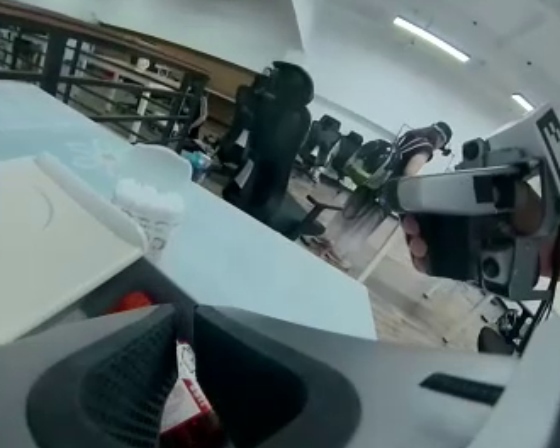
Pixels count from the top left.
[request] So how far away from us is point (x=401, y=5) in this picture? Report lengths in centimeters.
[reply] 325.1 centimeters.
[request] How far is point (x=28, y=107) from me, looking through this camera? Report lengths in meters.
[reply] 0.333 meters.
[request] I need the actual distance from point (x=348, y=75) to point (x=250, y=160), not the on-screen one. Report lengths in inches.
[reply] 164.3 inches.
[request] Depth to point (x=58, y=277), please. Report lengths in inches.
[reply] 4.2 inches.
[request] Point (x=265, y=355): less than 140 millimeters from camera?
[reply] Yes.
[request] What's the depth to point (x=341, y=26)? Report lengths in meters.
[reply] 4.061 meters.
